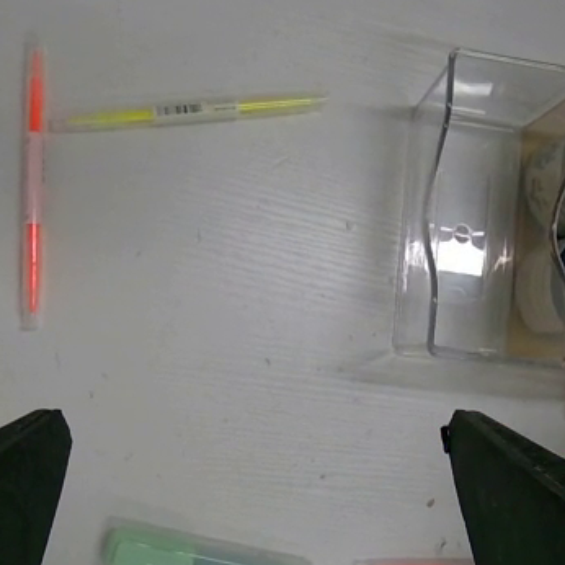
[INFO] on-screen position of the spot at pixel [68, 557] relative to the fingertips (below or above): Below
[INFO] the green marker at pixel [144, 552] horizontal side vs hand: Left
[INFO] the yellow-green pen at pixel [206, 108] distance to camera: 35.7 cm
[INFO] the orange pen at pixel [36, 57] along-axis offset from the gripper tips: 25.3 cm
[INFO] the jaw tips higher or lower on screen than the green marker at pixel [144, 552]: Higher
